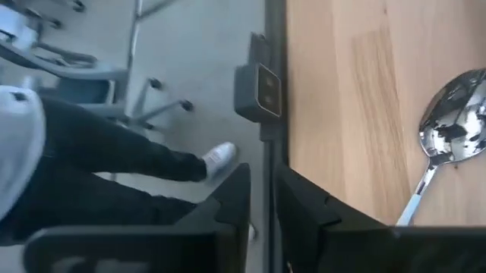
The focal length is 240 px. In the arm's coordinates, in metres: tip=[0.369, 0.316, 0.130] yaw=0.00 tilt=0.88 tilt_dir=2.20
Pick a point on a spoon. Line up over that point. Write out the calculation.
Spoon: at (452, 123)
Spot straight below the gripper: (340, 194)
Gap right in the image: about 0.083 m
Gap up in the image: about 0.042 m
Image right, in the arm's axes = (cos(yaw), sin(yaw)) = (cos(0.00), sin(0.00)) = (1.000, 0.000)
Image up, in the arm's axes = (-sin(yaw), cos(yaw)) = (0.000, 1.000)
Move = gap right * image right + gap up * image up = 0.083 * (1.000, 0.000) + 0.042 * (0.000, 1.000) = (0.083, 0.042) m
New position = tip + move = (0.369, 0.316) + (0.083, 0.042) = (0.452, 0.358) m
Length of the move = sqrt(0.083^2 + 0.042^2) = 0.093 m
Lined up to begin with (within 0.02 m)? 0.093 >= 0.02, so no
